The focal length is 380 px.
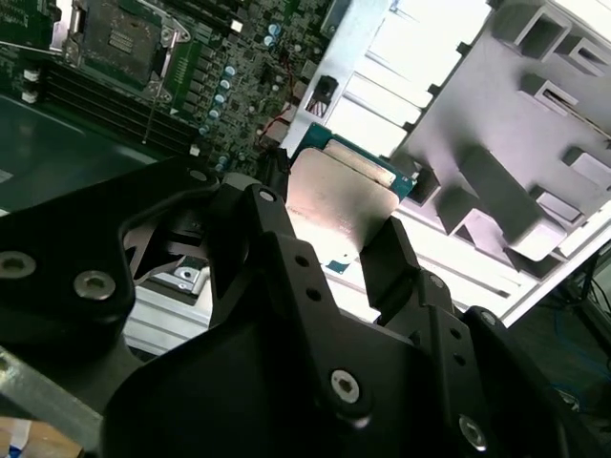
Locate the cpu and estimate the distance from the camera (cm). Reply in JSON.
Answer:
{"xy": [339, 186], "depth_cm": 14.3}

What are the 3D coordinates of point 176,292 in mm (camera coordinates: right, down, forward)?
(-88, 46, 260)

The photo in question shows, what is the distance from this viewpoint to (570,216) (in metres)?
0.386

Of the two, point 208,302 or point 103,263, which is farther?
point 208,302

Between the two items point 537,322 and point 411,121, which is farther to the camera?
point 537,322

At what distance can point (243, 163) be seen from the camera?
1.212ft

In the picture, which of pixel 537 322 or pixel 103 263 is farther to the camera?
pixel 537 322

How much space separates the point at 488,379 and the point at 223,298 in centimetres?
7.5

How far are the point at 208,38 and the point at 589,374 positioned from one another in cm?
221.6

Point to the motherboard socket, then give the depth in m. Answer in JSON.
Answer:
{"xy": [119, 43], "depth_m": 0.314}

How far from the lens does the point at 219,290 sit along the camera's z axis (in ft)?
0.354

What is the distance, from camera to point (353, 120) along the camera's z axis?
361 millimetres

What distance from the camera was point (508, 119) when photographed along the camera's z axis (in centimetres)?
34.8

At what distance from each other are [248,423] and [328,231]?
10.0cm

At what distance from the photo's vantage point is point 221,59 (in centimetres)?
31.8

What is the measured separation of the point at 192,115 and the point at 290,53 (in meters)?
0.106

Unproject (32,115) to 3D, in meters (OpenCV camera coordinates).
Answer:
(-0.247, -0.100, 0.340)

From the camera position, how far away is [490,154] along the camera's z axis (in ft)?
1.155

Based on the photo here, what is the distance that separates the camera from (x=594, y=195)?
382 mm
